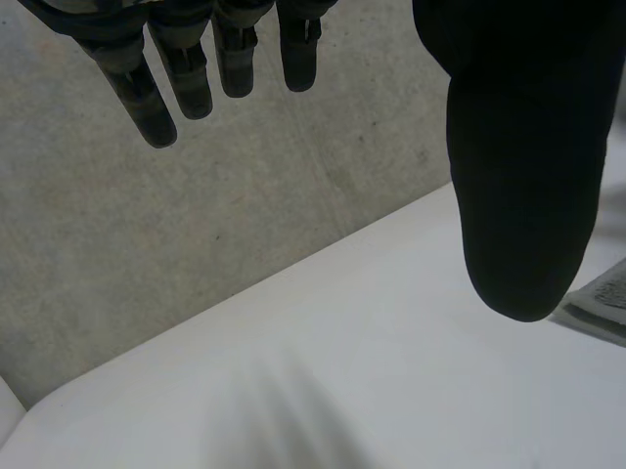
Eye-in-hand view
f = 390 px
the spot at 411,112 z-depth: 735 millimetres
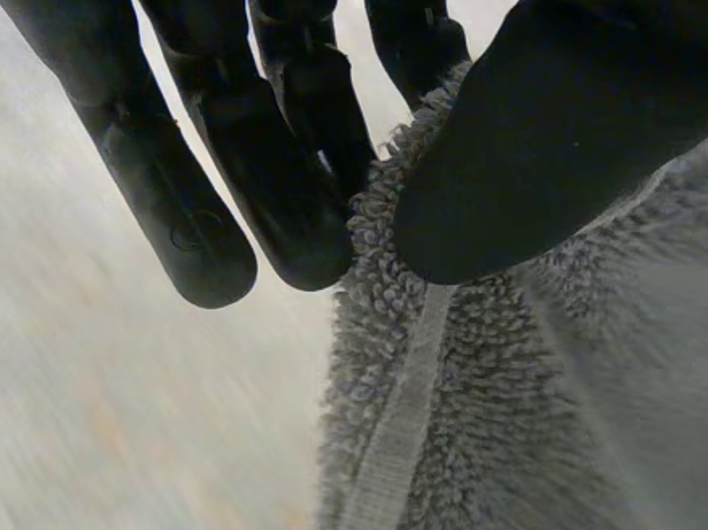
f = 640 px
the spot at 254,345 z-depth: 633 millimetres
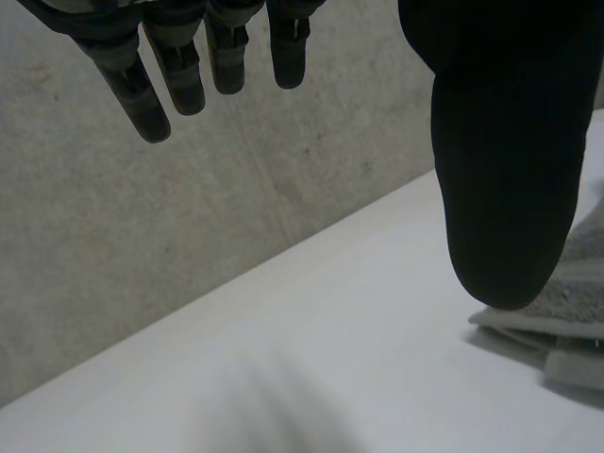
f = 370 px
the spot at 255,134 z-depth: 668 millimetres
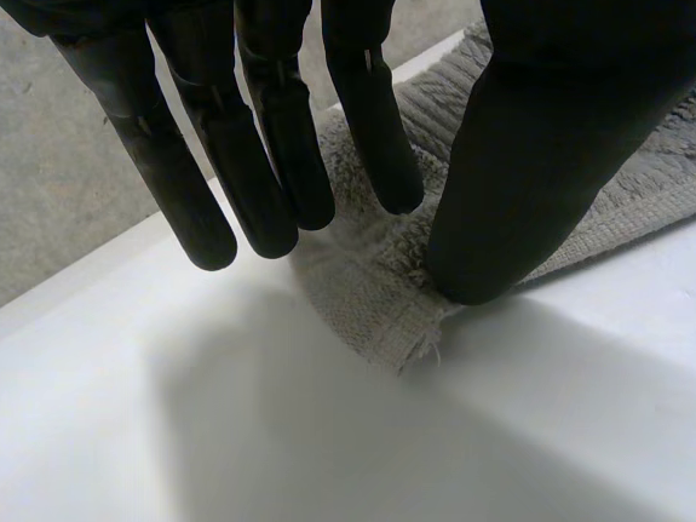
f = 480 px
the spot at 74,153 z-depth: 455 millimetres
